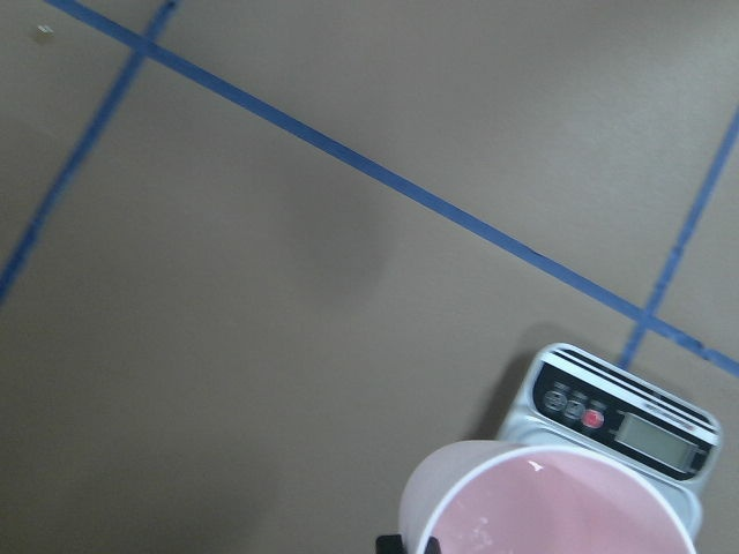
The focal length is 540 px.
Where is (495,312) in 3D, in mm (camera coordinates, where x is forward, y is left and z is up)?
(376, -88, -22)

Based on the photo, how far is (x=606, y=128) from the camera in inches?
15.22

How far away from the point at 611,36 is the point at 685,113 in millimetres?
79

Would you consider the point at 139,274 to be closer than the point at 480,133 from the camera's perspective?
Yes

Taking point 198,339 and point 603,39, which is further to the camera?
point 603,39

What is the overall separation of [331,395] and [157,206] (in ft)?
0.562

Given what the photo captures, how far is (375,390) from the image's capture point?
1.205 ft

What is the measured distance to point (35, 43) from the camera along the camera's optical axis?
348mm

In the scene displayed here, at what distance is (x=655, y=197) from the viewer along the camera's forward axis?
0.390 metres

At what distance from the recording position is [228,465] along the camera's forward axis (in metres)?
0.357

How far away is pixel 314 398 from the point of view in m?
0.363

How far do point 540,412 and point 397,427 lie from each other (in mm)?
97

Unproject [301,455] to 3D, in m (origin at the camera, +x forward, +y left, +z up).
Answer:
(0.362, 0.046, -0.118)

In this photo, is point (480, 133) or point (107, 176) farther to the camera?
point (480, 133)

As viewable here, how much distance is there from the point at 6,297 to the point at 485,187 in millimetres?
326

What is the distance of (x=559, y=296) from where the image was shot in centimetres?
38.1

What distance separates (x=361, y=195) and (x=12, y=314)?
0.786ft

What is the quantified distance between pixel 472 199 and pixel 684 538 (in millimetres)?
247

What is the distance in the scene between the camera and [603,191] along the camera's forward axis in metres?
0.386

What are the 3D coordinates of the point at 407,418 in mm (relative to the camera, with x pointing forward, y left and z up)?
(369, -25, -95)

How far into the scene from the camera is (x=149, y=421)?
352 mm
